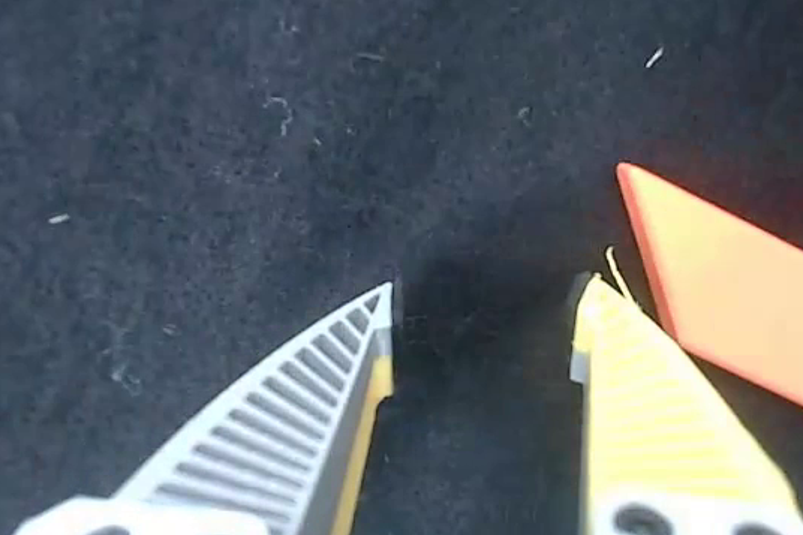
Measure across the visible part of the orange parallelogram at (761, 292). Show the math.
Physical size ≈ 2.6 cm
Edge pixels: (724, 368), (787, 242)
Apparent size = √((787 - 724)² + (368 - 242)²) = 141 px
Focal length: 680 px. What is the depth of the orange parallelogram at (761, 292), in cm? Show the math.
Depth = focal length · physical size / apparent size = 680 · 2.6 / 141 = 12.5 cm
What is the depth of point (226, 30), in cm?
11.9
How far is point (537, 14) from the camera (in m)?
0.121
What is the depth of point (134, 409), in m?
0.131
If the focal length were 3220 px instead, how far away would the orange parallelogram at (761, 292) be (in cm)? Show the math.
Depth = focal length · physical size / apparent size = 3220 · 2.6 / 141 = 59.4 cm
